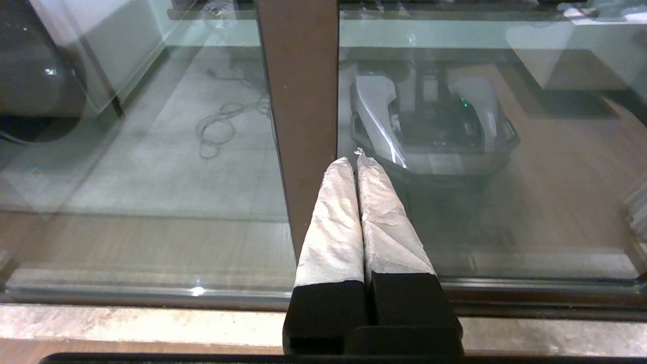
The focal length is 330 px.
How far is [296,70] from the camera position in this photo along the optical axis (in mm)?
215

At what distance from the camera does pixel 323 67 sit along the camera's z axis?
0.704 ft

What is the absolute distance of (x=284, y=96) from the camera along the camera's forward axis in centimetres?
22.9

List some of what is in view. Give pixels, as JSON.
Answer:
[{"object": "metal floor track", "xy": [127, 293]}]
